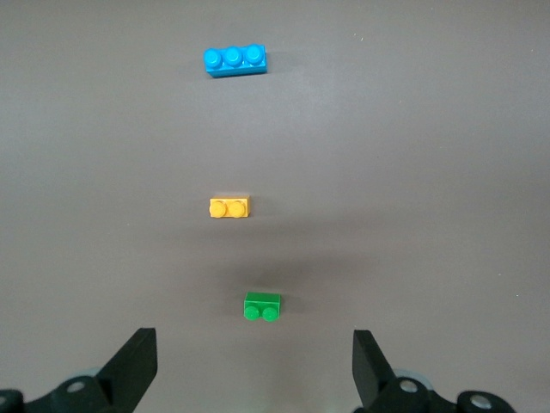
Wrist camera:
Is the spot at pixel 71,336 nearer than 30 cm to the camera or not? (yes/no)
No.
